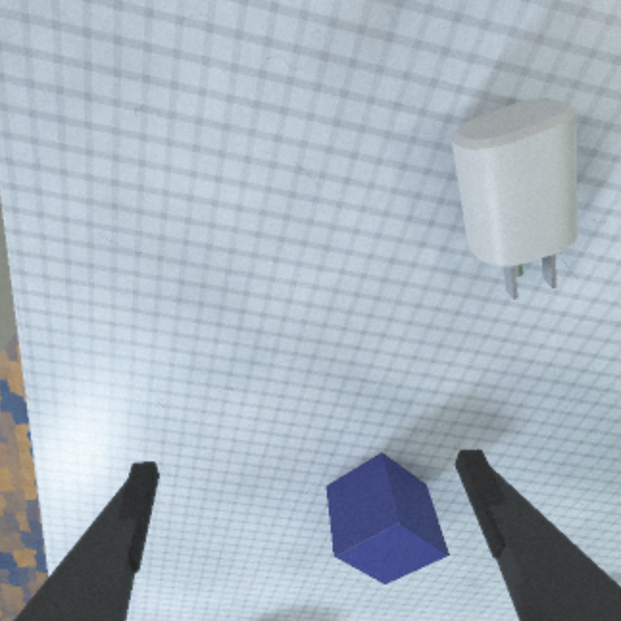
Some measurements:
Q1. The cube, relative to the gripper: left side or right side?
A1. Right.

Q2. How much left-right adjustment before the fingers are lined up with the plug? Measure in millimeters. Roughly is fine.
A2. Right 61 mm.

Q3. Is point (200,185) on the gripper's right or left side?
A3. Left.

